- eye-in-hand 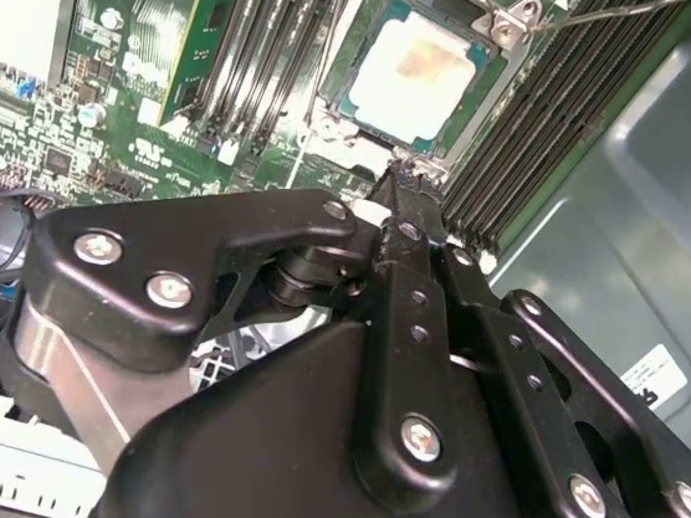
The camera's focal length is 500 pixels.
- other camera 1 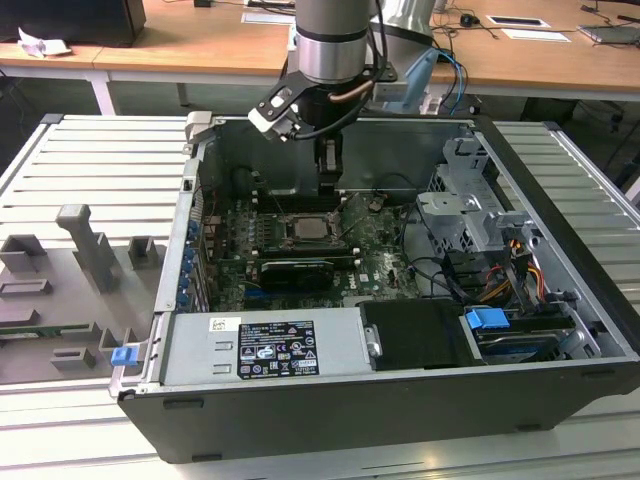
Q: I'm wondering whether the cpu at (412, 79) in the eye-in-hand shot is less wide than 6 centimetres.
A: yes
